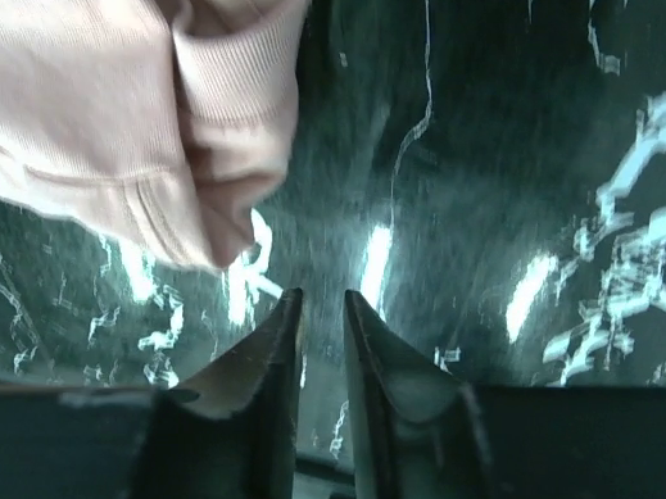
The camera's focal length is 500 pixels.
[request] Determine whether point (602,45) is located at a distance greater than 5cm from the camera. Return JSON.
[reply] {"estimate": true}
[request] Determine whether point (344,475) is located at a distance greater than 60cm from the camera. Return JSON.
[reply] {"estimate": false}
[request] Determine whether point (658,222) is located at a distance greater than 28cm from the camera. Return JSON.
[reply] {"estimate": false}
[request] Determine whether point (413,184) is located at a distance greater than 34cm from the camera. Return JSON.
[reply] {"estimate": false}
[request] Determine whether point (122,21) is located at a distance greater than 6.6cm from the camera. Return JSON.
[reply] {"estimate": true}
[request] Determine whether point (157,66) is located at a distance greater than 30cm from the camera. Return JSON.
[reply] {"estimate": false}
